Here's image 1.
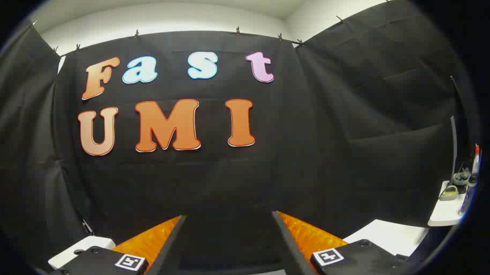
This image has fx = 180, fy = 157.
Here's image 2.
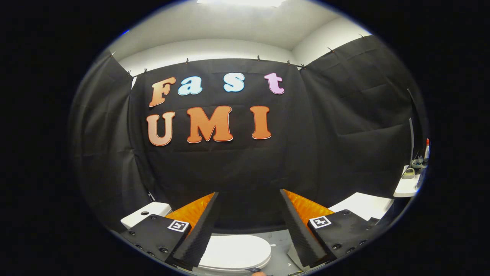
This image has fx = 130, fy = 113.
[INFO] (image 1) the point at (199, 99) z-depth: 106 centimetres
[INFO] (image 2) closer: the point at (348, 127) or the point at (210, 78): the point at (348, 127)
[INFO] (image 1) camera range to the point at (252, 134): 112 centimetres
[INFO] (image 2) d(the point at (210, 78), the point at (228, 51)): 78 centimetres
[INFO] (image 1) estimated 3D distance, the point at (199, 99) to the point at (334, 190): 116 centimetres
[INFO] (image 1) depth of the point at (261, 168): 109 centimetres
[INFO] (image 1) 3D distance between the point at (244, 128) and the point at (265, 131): 15 centimetres
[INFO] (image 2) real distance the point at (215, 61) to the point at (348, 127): 163 centimetres
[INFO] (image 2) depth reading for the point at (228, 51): 131 centimetres
